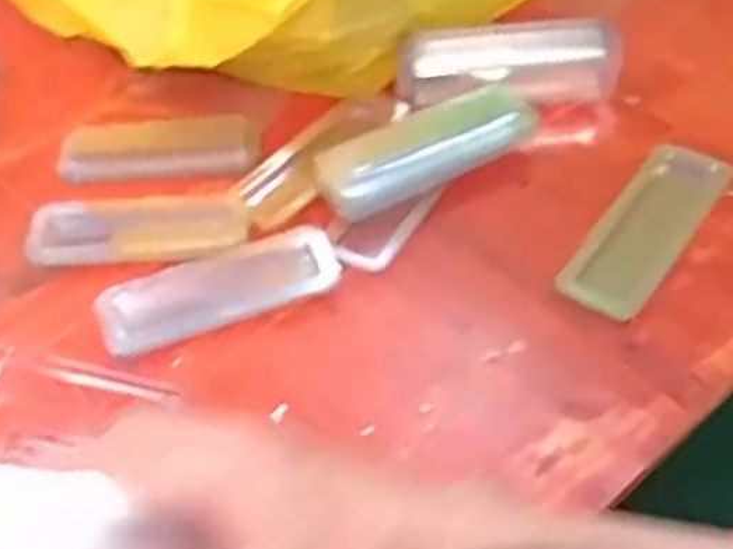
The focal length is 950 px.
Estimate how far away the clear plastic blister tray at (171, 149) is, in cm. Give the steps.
Edge pixels: (59, 154), (260, 143)
Real size ≈ 13.5 cm
Apparent size = √((260 - 59)² + (154 - 143)²) = 201 px
Distance from the camera = focal length × real size / apparent size = 950 × 13.5 / 201 = 63.8 cm
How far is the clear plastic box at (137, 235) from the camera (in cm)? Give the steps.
Edge pixels: (25, 238), (249, 226)
Real size ≈ 14.0 cm
Apparent size = √((249 - 25)² + (238 - 226)²) = 224 px
Distance from the camera = focal length × real size / apparent size = 950 × 14.0 / 224 = 59.4 cm
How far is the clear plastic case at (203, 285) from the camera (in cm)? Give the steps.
Edge pixels: (100, 330), (335, 251)
Real size ≈ 14.4 cm
Apparent size = √((335 - 100)² + (330 - 251)²) = 248 px
Distance from the camera = focal length × real size / apparent size = 950 × 14.4 / 248 = 55.2 cm
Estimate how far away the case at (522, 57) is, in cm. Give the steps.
Edge pixels: (399, 64), (621, 60)
Real size ≈ 14.3 cm
Apparent size = √((621 - 399)² + (64 - 60)²) = 222 px
Distance from the camera = focal length × real size / apparent size = 950 × 14.3 / 222 = 61.2 cm
